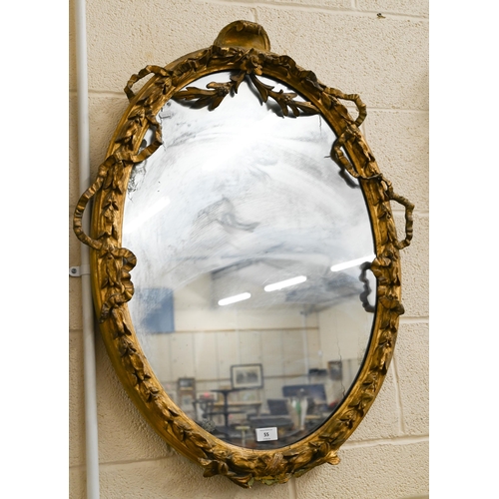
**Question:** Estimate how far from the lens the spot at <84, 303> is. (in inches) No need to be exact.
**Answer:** Estimated at 81 in.

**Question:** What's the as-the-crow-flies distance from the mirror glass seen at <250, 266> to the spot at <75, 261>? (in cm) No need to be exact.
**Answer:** Around 36 cm.

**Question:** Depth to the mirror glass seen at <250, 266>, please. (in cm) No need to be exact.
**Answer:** 216 cm or so.

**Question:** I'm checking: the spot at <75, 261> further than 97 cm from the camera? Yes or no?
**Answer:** Yes.

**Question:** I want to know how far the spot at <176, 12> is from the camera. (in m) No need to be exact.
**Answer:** I'd estimate 2.27 m.

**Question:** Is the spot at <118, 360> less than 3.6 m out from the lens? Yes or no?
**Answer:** Yes.

